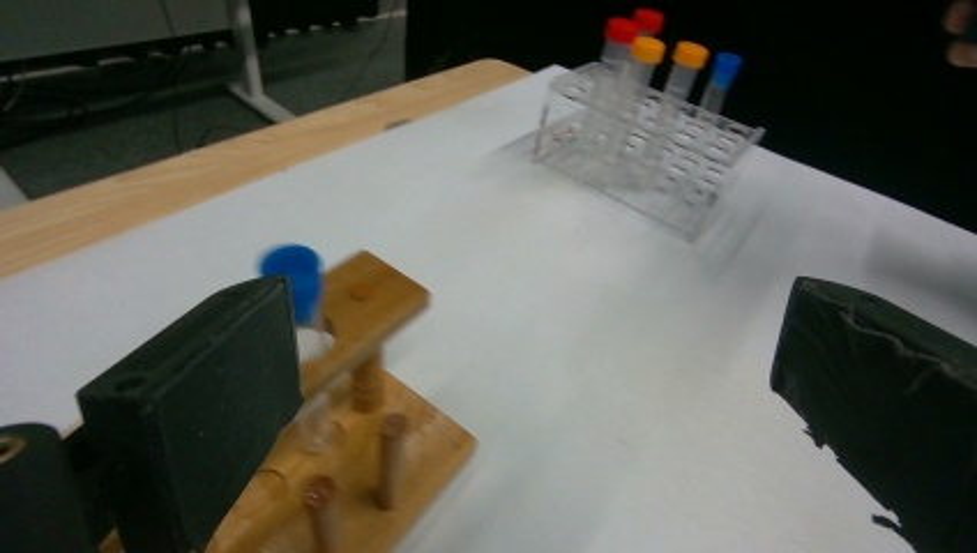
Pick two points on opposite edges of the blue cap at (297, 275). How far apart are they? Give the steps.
True size ≈ 1.9 cm
Endpoints: (277, 247), (318, 303)
Apparent size = √((318 − 277)² + (303 − 247)²) = 69 px
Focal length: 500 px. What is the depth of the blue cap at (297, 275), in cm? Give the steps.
Depth = focal length × true size ÷ apparent size = 500 × 1.9 ÷ 69 = 13.8 cm
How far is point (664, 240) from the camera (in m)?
0.38
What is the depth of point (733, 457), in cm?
25.1
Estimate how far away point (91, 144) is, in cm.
142.3
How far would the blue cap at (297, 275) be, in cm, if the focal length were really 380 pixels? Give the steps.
Depth = focal length × true size ÷ apparent size = 380 × 1.9 ÷ 69 = 10.5 cm
